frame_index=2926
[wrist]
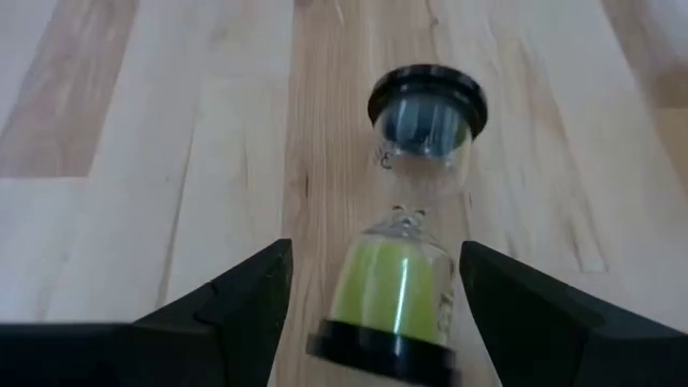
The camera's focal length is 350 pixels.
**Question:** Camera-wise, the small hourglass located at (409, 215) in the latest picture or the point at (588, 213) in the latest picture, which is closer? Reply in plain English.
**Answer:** The small hourglass located at (409, 215) in the latest picture is the nearer one.

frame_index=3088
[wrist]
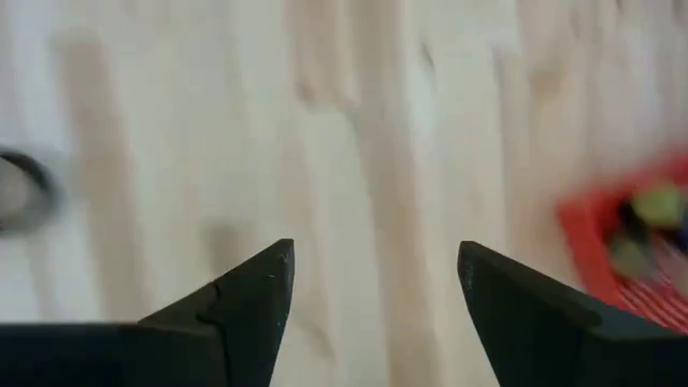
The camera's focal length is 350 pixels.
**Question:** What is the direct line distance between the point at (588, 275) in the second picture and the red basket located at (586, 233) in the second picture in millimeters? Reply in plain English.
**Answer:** About 40 millimeters.

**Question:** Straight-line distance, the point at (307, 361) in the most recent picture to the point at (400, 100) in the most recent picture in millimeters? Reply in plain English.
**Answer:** It's about 220 millimeters.

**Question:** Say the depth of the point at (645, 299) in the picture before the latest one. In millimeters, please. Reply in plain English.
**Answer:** Looks like 134 millimeters.

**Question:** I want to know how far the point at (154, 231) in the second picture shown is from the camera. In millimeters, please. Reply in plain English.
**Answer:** Its depth is about 266 millimeters.

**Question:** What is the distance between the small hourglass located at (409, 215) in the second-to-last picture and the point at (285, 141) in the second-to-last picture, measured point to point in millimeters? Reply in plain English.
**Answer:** Around 69 millimeters.

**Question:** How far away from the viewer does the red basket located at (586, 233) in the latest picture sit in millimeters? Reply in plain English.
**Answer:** 271 millimeters or so.

